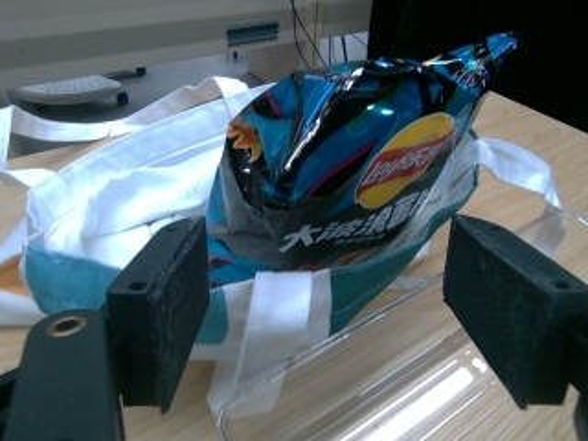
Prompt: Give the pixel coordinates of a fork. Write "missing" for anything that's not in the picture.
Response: missing

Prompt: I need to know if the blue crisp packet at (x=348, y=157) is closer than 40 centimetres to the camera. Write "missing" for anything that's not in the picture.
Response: Yes

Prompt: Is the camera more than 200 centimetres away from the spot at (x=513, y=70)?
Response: No

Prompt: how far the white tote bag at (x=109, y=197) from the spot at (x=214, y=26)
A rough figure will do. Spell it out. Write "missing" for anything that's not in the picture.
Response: One hundred twenty-seven centimetres

